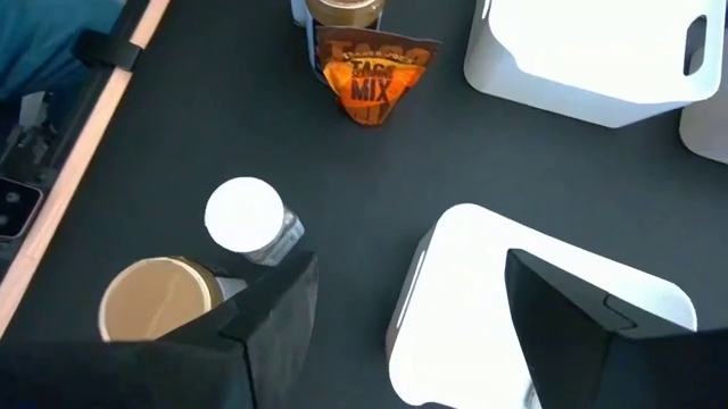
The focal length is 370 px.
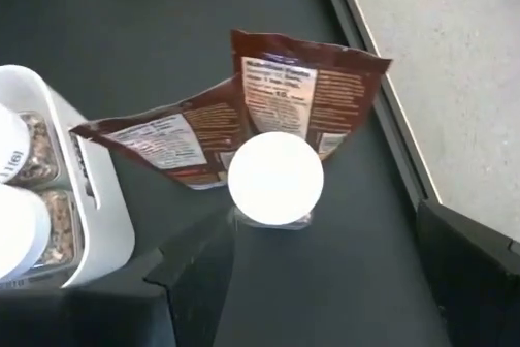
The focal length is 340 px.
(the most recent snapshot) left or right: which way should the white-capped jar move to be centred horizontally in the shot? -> right
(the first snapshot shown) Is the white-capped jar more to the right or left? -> left
